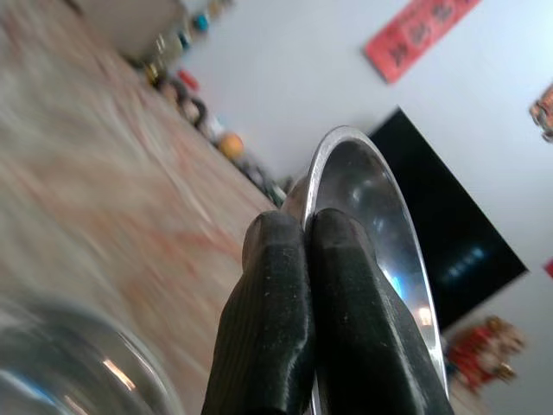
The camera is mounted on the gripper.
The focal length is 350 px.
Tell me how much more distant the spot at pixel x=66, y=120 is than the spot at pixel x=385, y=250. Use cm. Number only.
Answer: 17.1
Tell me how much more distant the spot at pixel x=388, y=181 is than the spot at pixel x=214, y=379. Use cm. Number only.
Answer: 15.6
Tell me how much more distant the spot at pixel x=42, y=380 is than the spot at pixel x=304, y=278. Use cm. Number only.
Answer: 10.4
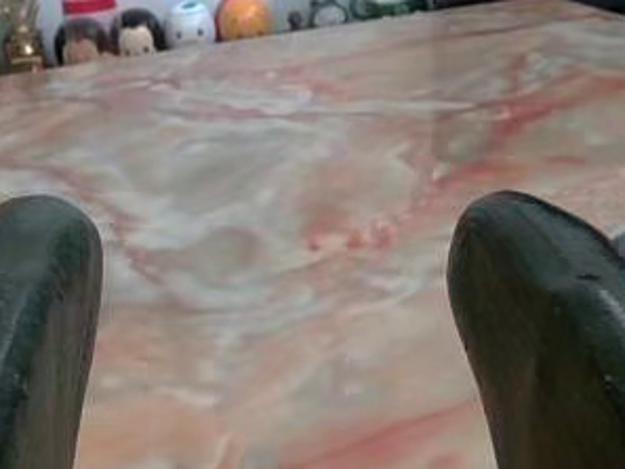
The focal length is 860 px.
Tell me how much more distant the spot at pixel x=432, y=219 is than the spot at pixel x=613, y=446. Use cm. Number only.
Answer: 45.3
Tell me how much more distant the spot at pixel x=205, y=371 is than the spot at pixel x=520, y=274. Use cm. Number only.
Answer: 30.0
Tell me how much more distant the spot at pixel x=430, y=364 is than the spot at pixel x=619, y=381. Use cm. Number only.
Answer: 31.7
